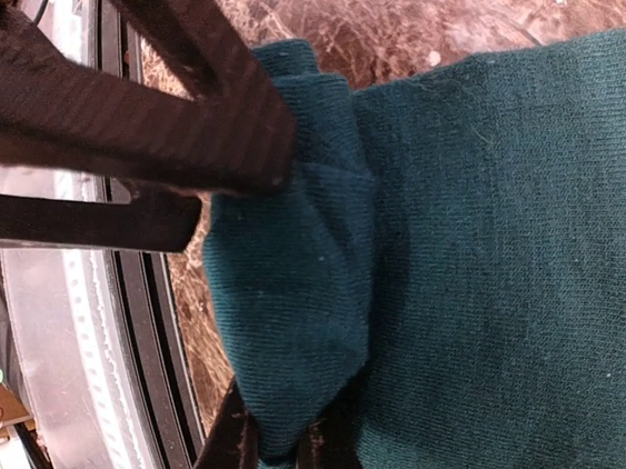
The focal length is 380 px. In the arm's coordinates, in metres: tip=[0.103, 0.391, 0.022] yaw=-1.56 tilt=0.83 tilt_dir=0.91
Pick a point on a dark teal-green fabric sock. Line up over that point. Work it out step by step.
Dark teal-green fabric sock: pixel (447, 246)
Going straight down, the gripper lands at: (306, 376)
Gap right in the image ≈ 0.031 m
Gap up in the image ≈ 0.034 m
Image right, in the arm's axes = (cos(yaw), sin(yaw)) = (cos(-1.56), sin(-1.56)) = (0.011, -1.000)
Image up, in the arm's axes = (-sin(yaw), cos(yaw)) = (1.000, 0.011)
Move = gap right * image right + gap up * image up = 0.031 * (0.011, -1.000) + 0.034 * (1.000, 0.011) = (0.034, -0.031) m
Goal = tip + move = (0.103, 0.391) + (0.034, -0.031) = (0.137, 0.360) m
Distance to move = sqrt(0.034^2 + (-0.031)^2) = 0.046 m
Already lined up (within 0.02 m)? 0.046 >= 0.02, so no
